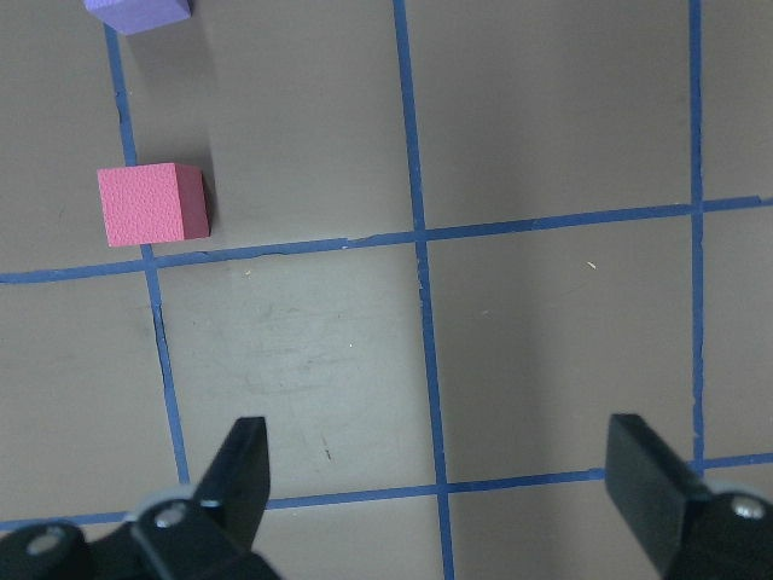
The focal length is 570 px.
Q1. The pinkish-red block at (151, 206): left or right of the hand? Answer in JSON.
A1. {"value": "left"}

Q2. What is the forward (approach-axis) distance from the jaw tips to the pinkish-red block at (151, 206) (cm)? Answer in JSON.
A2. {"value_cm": 28.2}

